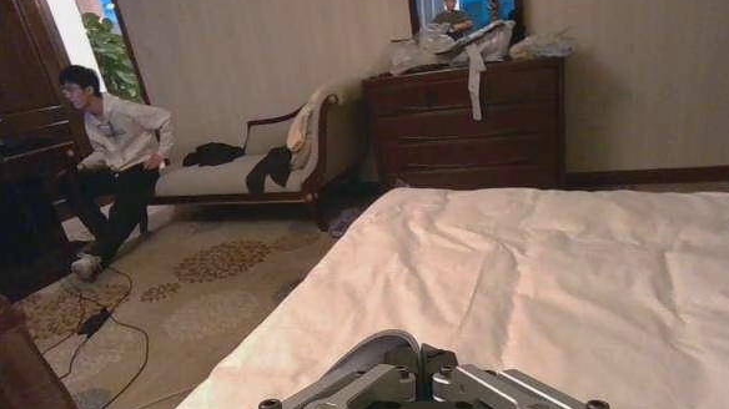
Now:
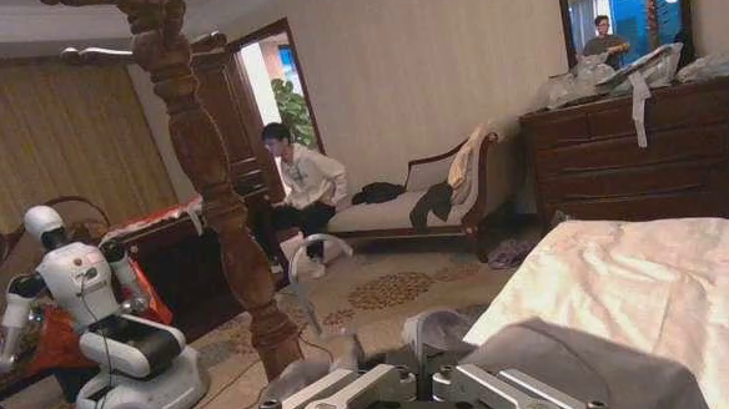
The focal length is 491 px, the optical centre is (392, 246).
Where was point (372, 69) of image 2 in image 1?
[205, 13]
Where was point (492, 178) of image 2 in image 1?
[333, 143]
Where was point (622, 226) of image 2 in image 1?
[448, 194]
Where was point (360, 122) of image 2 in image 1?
[191, 74]
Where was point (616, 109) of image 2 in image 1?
[454, 79]
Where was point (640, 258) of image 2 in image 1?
[461, 228]
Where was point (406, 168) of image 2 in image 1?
[245, 129]
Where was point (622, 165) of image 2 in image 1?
[458, 136]
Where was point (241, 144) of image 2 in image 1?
[41, 87]
